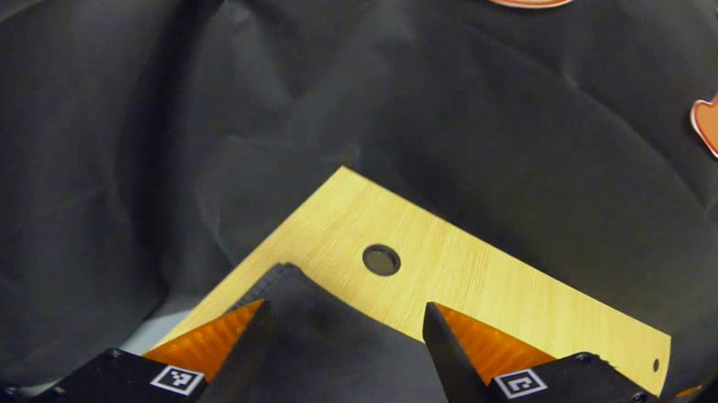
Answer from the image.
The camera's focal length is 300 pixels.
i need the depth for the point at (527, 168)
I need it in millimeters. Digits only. 392
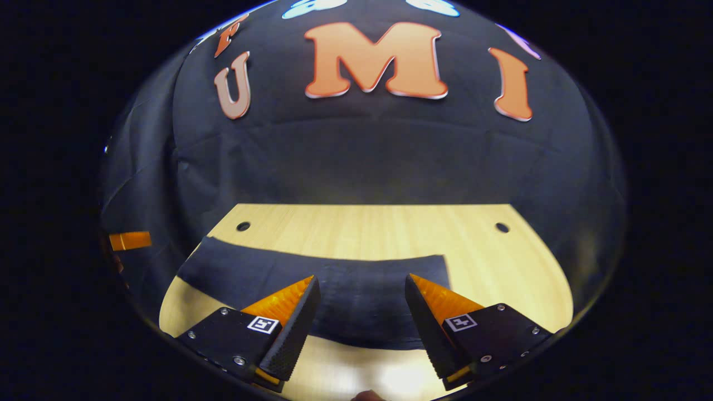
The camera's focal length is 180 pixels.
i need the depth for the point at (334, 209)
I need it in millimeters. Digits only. 578
